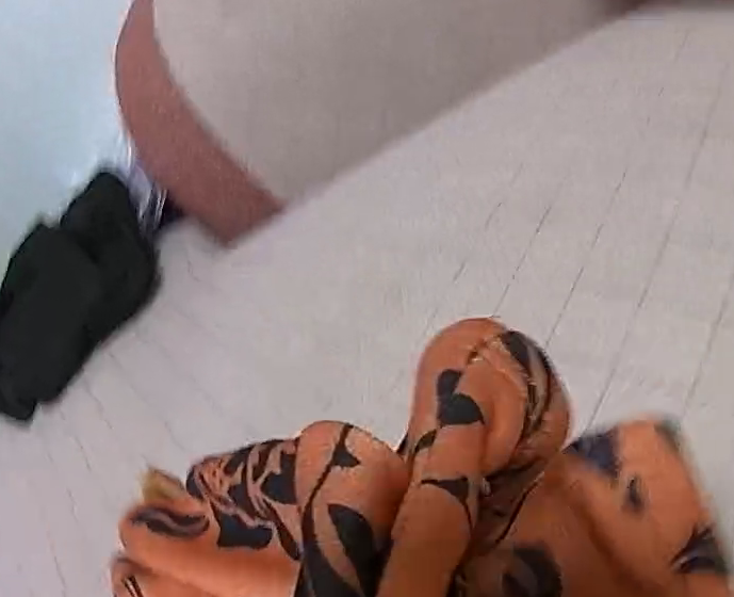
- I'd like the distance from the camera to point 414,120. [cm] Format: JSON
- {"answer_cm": 48}
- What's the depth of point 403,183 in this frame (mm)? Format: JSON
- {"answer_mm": 458}
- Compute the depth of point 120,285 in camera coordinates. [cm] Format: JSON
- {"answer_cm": 58}
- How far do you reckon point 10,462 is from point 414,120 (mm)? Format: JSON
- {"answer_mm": 533}
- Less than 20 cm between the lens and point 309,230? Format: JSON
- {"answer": false}
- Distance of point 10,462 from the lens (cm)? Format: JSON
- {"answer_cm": 61}
